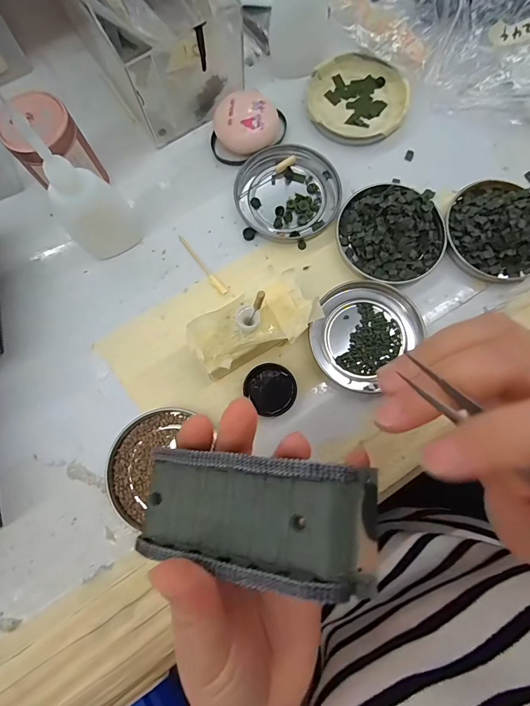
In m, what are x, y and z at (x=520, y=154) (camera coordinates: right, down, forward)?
(0.204, -0.159, 0.292)

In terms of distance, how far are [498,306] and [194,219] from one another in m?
0.236

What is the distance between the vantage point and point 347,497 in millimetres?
131

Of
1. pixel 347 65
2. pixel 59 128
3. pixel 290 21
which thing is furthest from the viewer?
pixel 347 65

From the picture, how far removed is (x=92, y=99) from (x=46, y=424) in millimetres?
270

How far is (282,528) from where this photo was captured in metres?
0.133

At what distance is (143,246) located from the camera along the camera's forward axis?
278mm

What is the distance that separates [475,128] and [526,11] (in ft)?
0.284

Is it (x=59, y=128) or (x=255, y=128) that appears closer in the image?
(x=59, y=128)

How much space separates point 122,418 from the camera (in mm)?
252

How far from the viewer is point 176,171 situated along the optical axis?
292 mm

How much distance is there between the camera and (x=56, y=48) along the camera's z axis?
1.035ft

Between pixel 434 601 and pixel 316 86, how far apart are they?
38.2cm

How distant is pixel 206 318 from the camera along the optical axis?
22.7 centimetres

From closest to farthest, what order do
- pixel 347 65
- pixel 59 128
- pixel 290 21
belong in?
pixel 59 128 < pixel 290 21 < pixel 347 65

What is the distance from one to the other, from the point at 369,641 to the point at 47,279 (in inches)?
12.65

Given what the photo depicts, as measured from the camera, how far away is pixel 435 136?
294mm

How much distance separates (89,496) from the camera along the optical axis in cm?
24.5

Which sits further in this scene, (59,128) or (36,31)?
(36,31)

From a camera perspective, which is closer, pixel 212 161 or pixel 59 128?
pixel 59 128

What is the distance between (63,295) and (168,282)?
0.258 ft

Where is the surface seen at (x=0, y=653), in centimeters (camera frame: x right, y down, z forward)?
(-16.2, 18.5, 22.5)

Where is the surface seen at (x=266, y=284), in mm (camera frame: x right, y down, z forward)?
(1, -44, 238)
